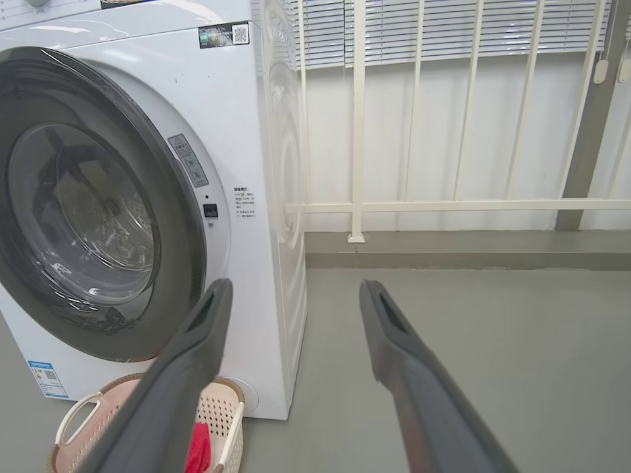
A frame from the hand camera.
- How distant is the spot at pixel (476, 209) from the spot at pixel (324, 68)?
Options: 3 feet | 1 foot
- 3 feet
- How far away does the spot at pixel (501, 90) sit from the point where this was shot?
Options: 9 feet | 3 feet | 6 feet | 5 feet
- 5 feet
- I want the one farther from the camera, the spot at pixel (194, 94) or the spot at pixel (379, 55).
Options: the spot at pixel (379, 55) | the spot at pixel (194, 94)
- the spot at pixel (379, 55)
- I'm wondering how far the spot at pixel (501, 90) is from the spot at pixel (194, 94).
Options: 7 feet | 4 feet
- 4 feet
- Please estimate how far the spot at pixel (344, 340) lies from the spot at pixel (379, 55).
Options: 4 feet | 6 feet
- 4 feet
